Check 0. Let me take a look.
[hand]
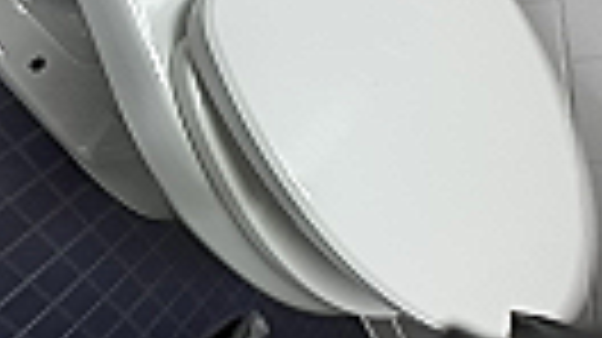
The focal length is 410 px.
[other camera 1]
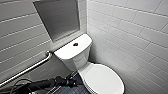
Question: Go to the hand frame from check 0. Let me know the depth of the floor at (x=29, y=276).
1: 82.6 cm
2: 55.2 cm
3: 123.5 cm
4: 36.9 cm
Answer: 2

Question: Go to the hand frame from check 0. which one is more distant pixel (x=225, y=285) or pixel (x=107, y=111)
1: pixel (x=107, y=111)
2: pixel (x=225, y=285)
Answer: 2

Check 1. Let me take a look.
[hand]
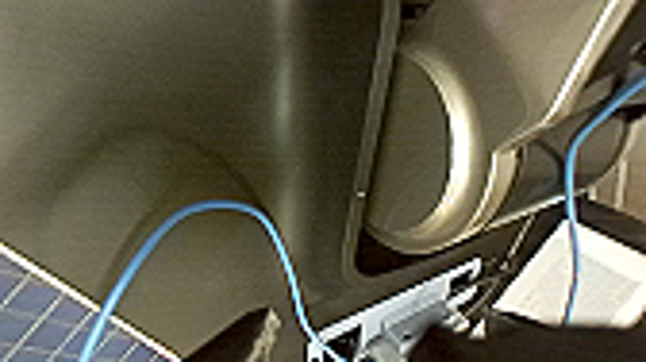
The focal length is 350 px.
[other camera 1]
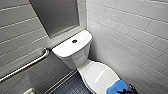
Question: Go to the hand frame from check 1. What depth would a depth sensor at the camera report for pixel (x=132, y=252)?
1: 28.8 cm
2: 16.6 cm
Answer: 2

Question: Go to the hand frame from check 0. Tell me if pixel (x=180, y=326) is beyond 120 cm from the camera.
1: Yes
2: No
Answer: 2

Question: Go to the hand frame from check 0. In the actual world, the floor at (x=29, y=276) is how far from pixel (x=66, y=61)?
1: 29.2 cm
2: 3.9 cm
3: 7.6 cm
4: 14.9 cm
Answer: 1

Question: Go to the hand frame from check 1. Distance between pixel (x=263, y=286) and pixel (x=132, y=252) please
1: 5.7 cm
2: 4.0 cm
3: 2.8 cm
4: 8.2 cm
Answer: 4

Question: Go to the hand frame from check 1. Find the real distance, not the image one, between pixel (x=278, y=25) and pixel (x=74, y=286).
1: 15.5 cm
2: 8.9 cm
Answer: 1

